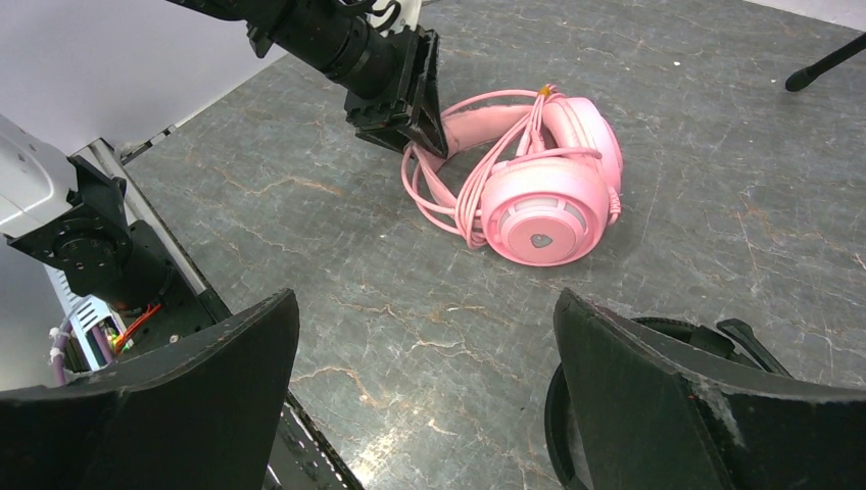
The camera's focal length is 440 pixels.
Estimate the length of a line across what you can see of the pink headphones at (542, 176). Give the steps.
True size ≈ 21.4 cm
Edge pixels: (402, 176), (620, 176)
Apparent size = 620 − 402 = 218 px
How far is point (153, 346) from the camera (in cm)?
41.8
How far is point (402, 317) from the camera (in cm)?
40.2
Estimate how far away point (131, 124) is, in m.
0.65
